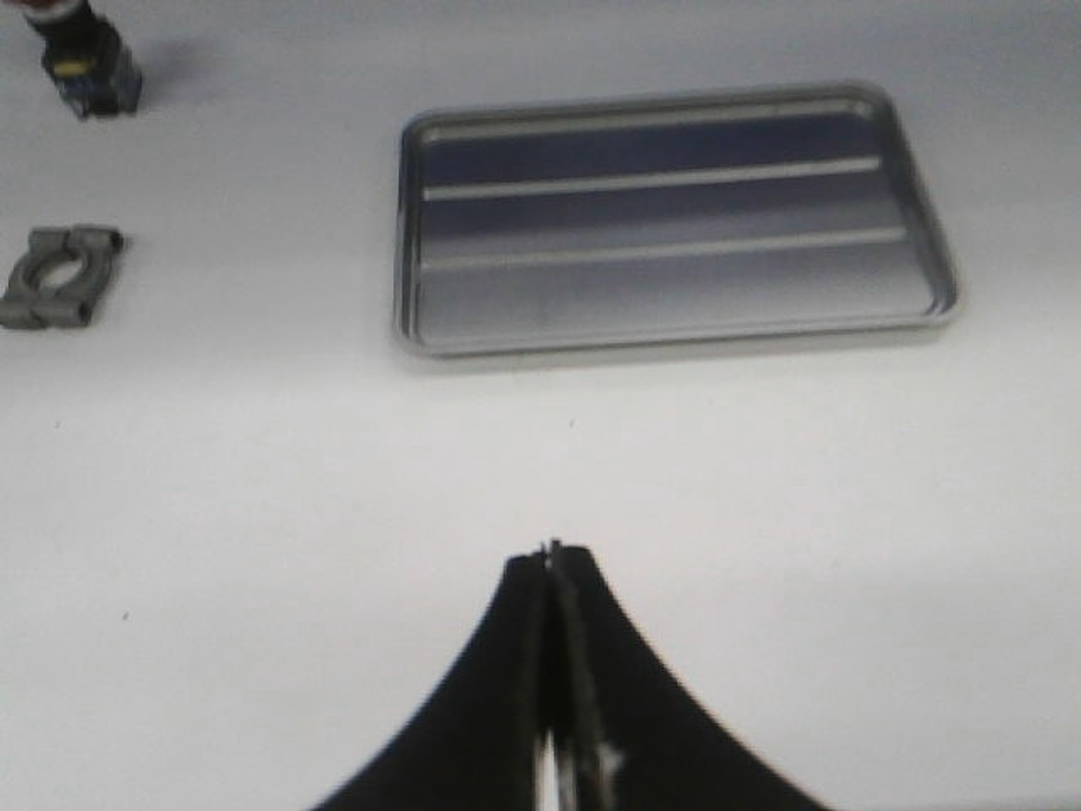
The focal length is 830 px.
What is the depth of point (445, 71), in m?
0.44
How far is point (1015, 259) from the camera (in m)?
0.36
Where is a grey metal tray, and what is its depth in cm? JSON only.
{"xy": [767, 212], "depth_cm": 37.9}
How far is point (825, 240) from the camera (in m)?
0.37
